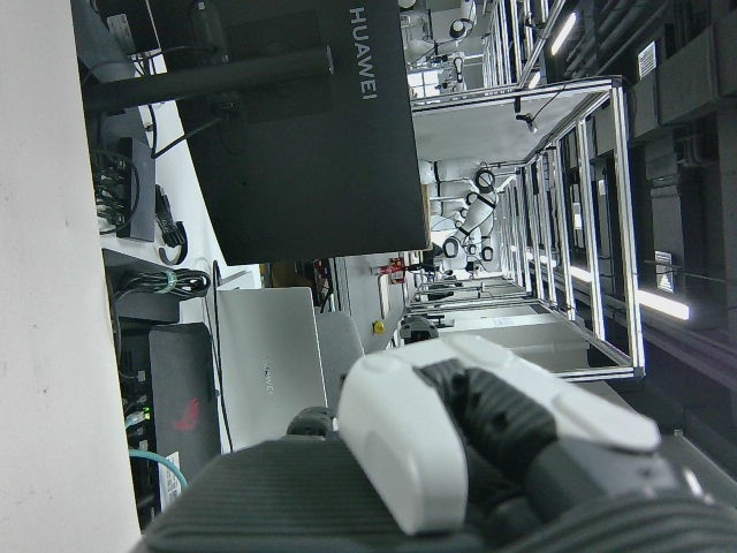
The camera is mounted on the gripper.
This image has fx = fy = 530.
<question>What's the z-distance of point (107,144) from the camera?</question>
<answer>I'd say 70.4 cm.</answer>
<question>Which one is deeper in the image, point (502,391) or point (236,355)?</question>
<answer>Point (236,355) is more distant.</answer>
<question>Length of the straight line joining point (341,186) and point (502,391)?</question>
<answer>Approximately 66.3 cm.</answer>
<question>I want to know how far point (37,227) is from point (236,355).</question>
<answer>Straight line: 45.5 cm.</answer>
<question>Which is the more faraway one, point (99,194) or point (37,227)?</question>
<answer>The more distant is point (99,194).</answer>
